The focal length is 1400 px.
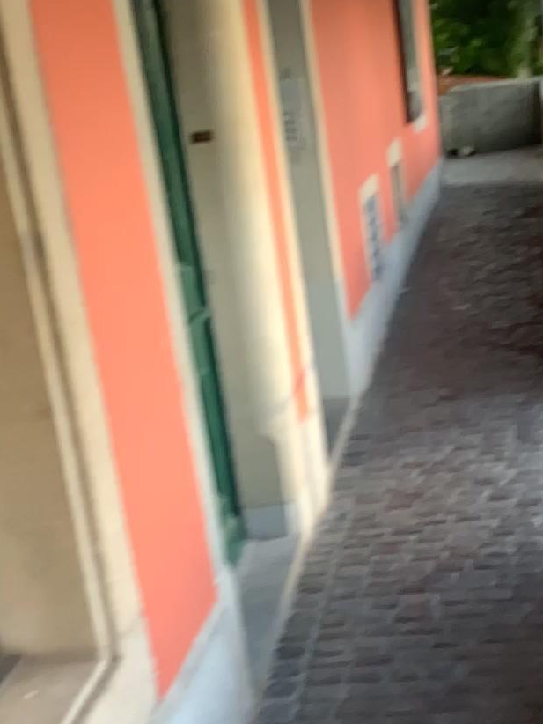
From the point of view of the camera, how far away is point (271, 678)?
3.38 metres

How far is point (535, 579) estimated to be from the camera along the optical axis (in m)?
3.79

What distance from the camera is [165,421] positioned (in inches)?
111

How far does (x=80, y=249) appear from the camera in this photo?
237 cm

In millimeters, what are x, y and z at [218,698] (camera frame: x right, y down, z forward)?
(-112, 714, 2934)

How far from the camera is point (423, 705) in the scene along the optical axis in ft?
10.3

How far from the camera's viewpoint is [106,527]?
2.32 m

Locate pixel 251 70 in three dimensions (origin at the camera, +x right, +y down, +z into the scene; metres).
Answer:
(-0.06, -0.90, 4.40)

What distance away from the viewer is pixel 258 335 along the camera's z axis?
4.25 m

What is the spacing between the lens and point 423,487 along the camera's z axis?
465 cm

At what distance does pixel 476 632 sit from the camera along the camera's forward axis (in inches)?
137
